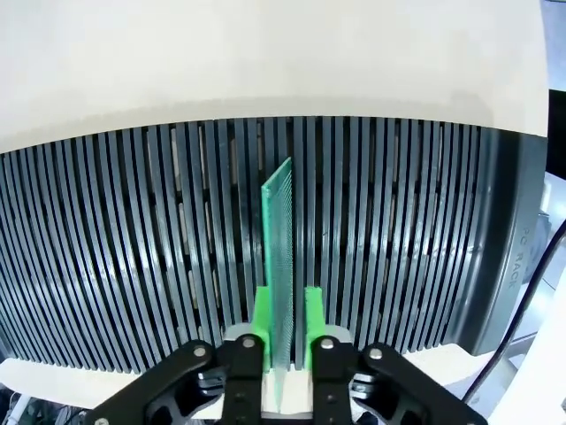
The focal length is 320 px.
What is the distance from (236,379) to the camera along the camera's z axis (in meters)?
0.09

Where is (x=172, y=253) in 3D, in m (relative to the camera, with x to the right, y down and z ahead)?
(-0.067, 0.020, 0.185)

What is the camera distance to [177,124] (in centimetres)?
15.9

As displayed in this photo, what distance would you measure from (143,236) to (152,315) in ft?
0.20

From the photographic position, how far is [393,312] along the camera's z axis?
0.700 feet

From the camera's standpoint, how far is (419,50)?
0.18m

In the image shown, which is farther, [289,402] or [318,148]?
[289,402]

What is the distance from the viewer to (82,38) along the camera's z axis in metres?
0.15

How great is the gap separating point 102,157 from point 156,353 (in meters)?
0.14

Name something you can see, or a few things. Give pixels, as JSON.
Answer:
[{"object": "thin green BCB", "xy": [280, 240]}]

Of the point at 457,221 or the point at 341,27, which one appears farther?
the point at 457,221

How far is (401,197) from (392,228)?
0.86 inches

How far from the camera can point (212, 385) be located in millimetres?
95

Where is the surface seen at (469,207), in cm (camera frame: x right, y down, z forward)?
(12.9, -0.9, 19.2)

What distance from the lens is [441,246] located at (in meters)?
0.20

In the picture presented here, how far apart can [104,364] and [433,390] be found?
0.24 metres

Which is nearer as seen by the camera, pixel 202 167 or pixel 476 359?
pixel 202 167

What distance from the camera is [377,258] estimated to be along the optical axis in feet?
0.66
